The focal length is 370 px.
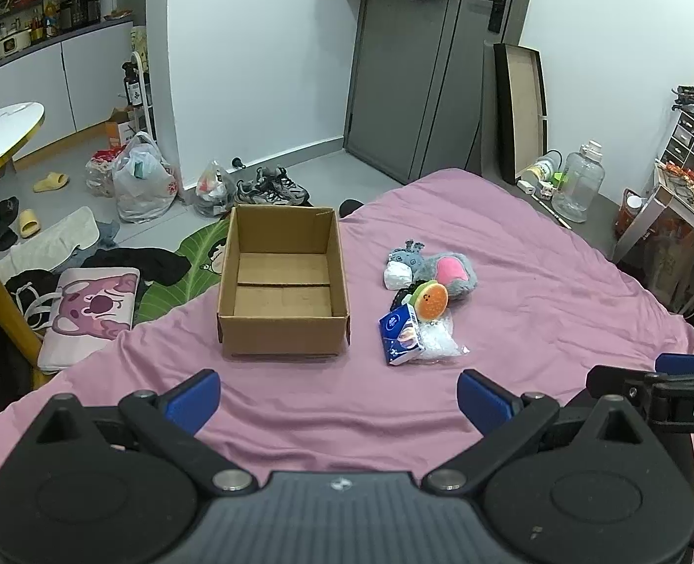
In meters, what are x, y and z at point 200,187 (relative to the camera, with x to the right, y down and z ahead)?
(-0.570, -0.368, 1.319)

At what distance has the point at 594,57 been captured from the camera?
821 millimetres

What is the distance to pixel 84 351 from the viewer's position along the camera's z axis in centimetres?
77.1

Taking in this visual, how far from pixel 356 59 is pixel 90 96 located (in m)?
1.633

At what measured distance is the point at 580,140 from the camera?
101.1 centimetres

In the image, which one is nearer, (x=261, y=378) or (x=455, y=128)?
(x=261, y=378)

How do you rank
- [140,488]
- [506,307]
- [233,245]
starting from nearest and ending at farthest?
[140,488]
[233,245]
[506,307]

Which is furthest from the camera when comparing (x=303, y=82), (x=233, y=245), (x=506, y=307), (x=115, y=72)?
(x=115, y=72)

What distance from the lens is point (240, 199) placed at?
1360 millimetres

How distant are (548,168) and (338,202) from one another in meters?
0.868

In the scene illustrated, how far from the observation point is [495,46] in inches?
30.14

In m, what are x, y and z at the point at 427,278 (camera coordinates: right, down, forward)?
(0.120, -0.005, 0.539)

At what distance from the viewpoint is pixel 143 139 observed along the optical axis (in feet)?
4.098

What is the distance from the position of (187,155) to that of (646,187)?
1671 millimetres

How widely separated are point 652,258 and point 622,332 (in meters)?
0.626

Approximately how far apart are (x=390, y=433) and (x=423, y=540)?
382 mm

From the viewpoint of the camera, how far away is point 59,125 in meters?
1.587

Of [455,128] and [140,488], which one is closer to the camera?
[140,488]

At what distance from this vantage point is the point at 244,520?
4.8cm

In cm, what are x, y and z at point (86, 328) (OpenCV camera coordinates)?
(-71.0, 12.5, 81.3)

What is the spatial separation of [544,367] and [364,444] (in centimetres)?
29.0

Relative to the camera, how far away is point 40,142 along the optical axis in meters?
1.540

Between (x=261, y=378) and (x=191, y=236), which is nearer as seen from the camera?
(x=261, y=378)
